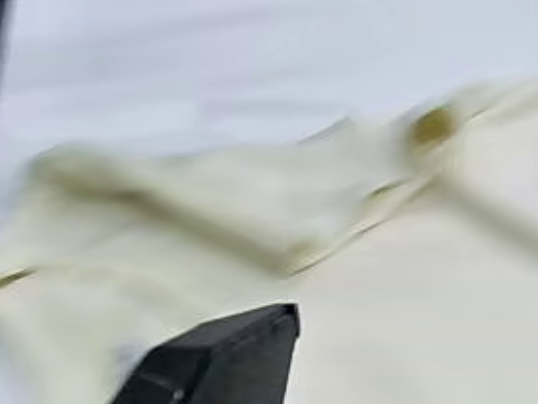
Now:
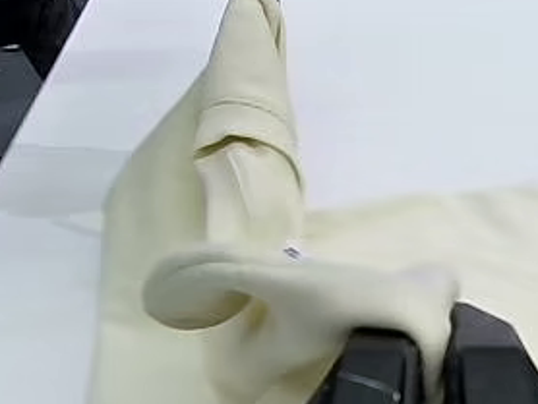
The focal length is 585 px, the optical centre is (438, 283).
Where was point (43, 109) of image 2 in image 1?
[10, 41]
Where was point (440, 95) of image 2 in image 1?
out of view
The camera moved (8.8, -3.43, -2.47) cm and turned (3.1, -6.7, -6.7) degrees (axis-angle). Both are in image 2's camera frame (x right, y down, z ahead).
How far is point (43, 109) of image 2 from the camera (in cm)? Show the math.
Same point in image 1: (10, 41)
Lens distortion: small
Without the rotation = (10, 41) rotated by (-3.1, 6.7, 6.7) degrees = (140, 53)
Shift in x = 140 - 43 = 97 px
Pixels from centre = 140 - 438 = -298 px
Depth = (focal length · move right - pixels from centre · move ahead) / shift = (585 · 8.8 - (-298) · (-2.47)) / 97 = (5148 - 736.06) / 97 = 4411.94 / 97 = 45.5 cm
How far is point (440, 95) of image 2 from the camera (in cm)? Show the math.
Same point in image 1: out of view, so can't triangulate
Depth ≈ 48.3 cm
